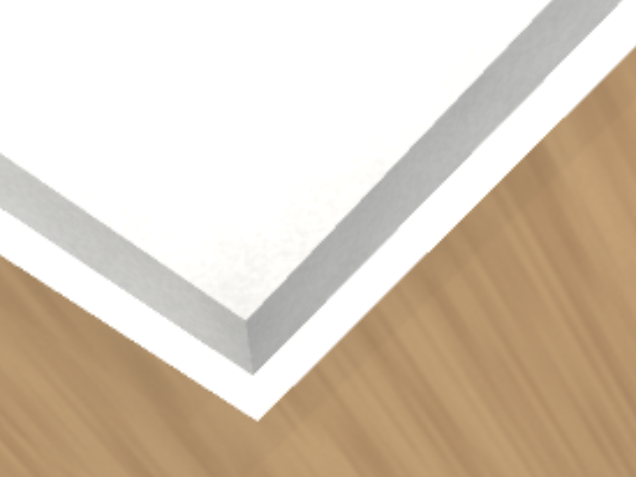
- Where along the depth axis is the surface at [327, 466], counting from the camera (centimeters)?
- 16.0 cm
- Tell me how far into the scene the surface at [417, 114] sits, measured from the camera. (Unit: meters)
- 0.134 m
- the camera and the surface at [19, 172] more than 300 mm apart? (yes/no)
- no
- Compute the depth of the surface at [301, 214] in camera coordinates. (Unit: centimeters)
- 13.8 cm
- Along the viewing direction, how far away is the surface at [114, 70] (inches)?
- 5.0 in
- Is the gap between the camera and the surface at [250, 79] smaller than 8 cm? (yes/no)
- no
